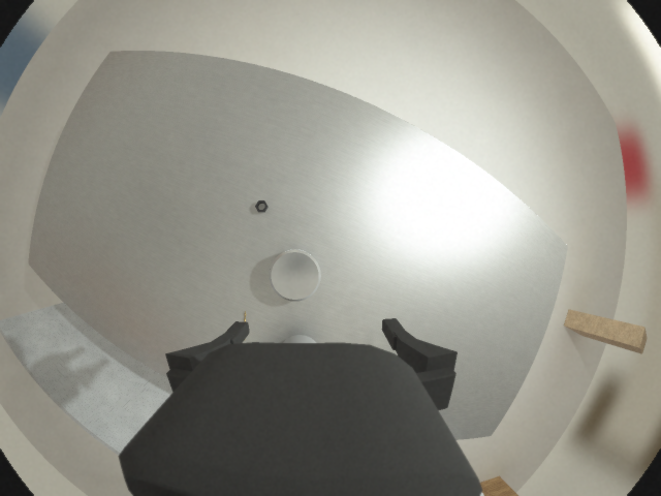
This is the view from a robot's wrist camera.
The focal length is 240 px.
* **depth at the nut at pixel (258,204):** 0.396 m
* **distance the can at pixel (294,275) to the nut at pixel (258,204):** 0.137 m
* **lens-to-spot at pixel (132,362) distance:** 0.527 m
